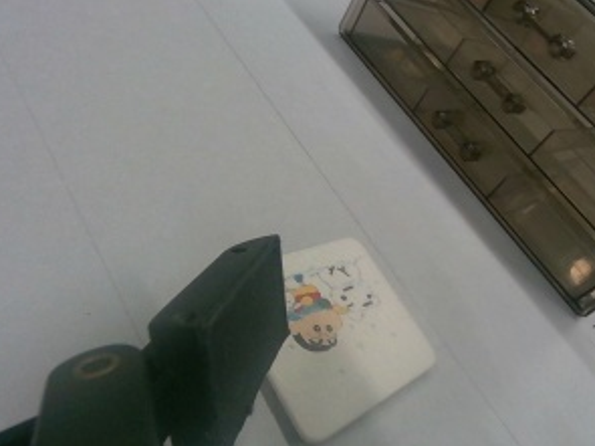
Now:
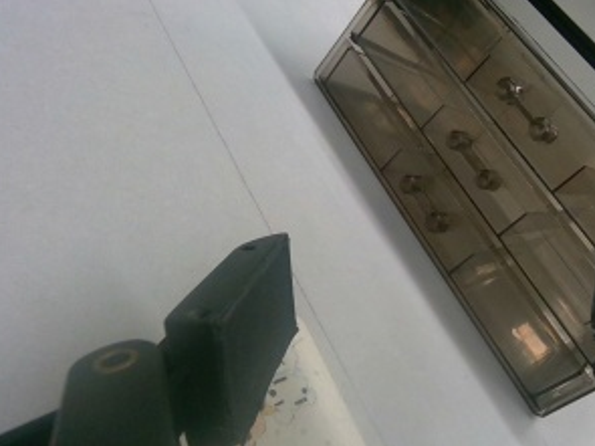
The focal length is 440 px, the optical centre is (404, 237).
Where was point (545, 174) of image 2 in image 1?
[568, 90]
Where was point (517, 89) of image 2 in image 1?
[533, 11]
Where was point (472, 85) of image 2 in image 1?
[490, 14]
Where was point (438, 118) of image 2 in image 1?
[461, 51]
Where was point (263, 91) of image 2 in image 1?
[296, 52]
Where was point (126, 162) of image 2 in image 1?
[196, 127]
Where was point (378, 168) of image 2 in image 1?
[409, 109]
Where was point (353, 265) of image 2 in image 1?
[398, 197]
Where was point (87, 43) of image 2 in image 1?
[145, 30]
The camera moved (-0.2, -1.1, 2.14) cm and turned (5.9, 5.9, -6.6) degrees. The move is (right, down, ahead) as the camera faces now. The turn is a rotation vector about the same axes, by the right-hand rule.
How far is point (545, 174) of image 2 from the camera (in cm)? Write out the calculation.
In image 1: (568, 90)
Lens distortion: small
With the camera's turn undone = (568, 90) rotated by (-5.9, -5.9, 6.6) degrees = (527, 159)
Parallax in x = 527 - 545 = -18 px
Pixels from centre = 527 - 404 = 123 px
Depth = (focal length * move right - pixels from centre * move ahead) / parallax = (440 * (-0.2) - 123 * 2.14) / (-18) = (-88 - 263.22) / (-18) = -351.22 / (-18) = 19.5 cm
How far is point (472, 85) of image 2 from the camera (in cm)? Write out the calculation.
In image 1: (490, 14)
Lens distortion: small
With the camera's turn undone = (490, 14) rotated by (-5.9, -5.9, 6.6) degrees = (462, 79)
Parallax in x = 462 - 472 = -10 px
Pixels from centre = 462 - 404 = 58 px
Depth = (focal length * move right - pixels from centre * move ahead) / parallax = (440 * (-0.2) - 58 * 2.14) / (-10) = (-88 - 124.12) / (-10) = -212.12 / (-10) = 21.2 cm
